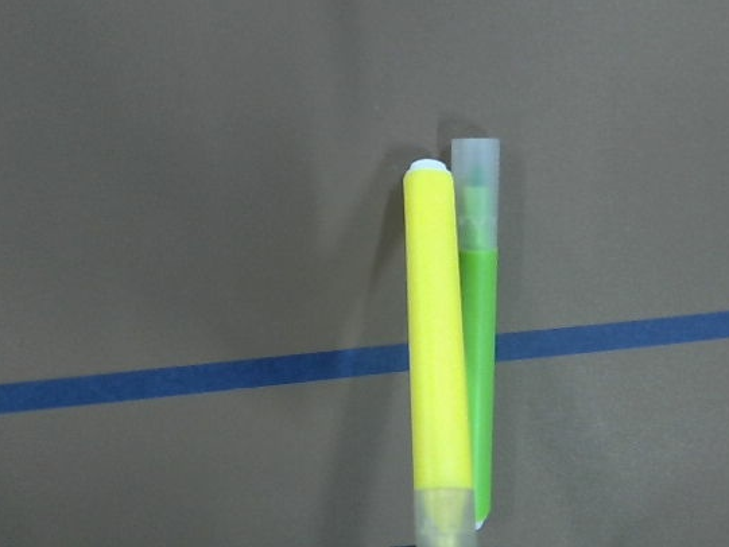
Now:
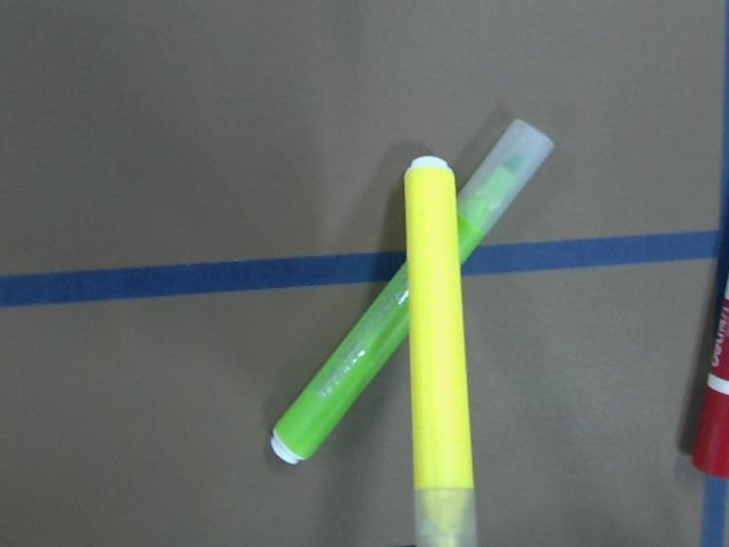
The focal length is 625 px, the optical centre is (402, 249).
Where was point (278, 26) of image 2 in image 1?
[468, 126]
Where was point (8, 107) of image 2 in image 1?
[226, 210]
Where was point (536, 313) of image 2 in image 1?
[704, 384]
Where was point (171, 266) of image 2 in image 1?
[367, 350]
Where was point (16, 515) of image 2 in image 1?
out of view
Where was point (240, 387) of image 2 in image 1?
hidden
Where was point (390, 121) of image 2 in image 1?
[569, 209]
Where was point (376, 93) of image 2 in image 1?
[557, 184]
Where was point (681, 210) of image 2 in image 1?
out of view
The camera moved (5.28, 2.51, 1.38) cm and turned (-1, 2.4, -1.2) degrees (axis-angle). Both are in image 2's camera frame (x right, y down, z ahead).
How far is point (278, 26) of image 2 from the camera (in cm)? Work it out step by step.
Same point in image 1: (468, 126)
Lens distortion: small
With the camera's turn undone = (468, 126) rotated by (1, -2.4, 1.2) degrees = (444, 116)
Shift in x = 444 - 278 = 166 px
Pixels from centre = 444 - 402 = 42 px
Depth = (focal length * move right - pixels from centre * move ahead) / shift = (625 * 5.28 - 42 * 1.38) / 166 = (3300 - 57.96) / 166 = 3242.04 / 166 = 19.5 cm
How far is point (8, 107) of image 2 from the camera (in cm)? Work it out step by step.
Same point in image 1: (226, 210)
Lens distortion: small
With the camera's turn undone = (226, 210) rotated by (1, -2.4, 1.2) degrees = (198, 194)
Shift in x = 198 - 8 = 190 px
Pixels from centre = 198 - 402 = -204 px
Depth = (focal length * move right - pixels from centre * move ahead) / shift = (625 * 5.28 - (-204) * 1.38) / 190 = (3300 - (-281.52)) / 190 = 3581.52 / 190 = 18.9 cm
